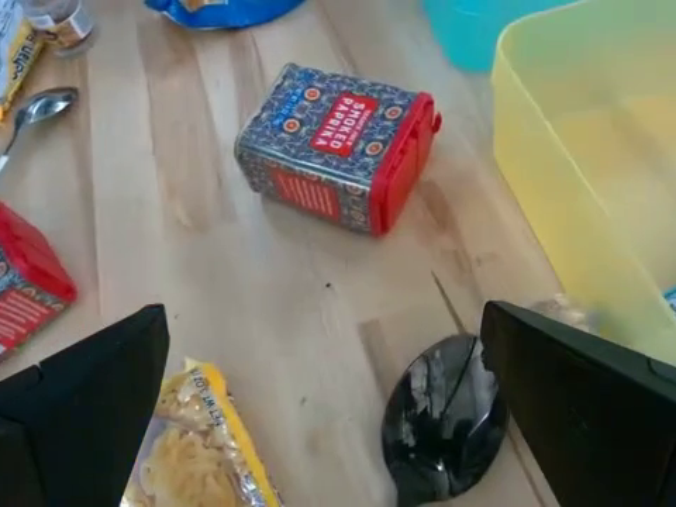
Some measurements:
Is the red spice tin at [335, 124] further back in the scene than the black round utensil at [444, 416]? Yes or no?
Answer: Yes
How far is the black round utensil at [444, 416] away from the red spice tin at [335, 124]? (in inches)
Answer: 5.4 in
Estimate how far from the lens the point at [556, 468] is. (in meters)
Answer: 0.094 m
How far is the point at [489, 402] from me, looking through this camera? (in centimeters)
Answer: 18.0 cm
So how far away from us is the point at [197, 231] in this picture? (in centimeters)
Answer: 25.8 cm
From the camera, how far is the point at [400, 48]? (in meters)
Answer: 0.302 m
